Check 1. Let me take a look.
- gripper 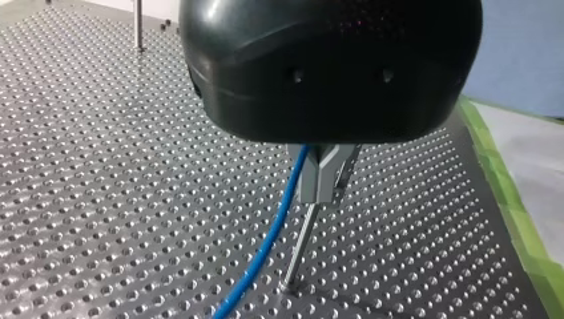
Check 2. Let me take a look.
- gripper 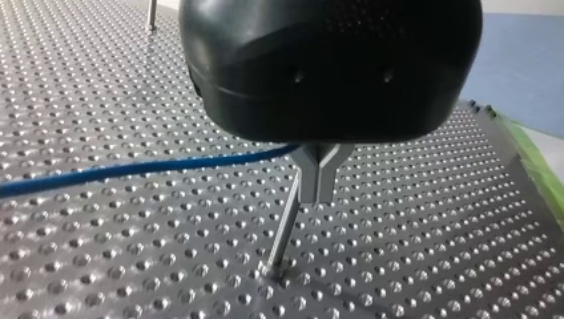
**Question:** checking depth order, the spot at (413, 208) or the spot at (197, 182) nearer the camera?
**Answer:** The nearer one is the spot at (197, 182).

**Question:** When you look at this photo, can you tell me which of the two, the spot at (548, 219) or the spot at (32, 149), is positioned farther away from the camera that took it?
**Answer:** The more distant is the spot at (548, 219).

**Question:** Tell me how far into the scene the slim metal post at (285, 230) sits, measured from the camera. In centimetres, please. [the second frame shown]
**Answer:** Approximately 23 centimetres.

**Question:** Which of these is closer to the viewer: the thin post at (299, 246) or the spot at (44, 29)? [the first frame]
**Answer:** That's the thin post at (299, 246).

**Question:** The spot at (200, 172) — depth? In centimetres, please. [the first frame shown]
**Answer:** I'd estimate 45 centimetres.

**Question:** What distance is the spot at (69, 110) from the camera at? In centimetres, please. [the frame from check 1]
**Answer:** Around 49 centimetres.

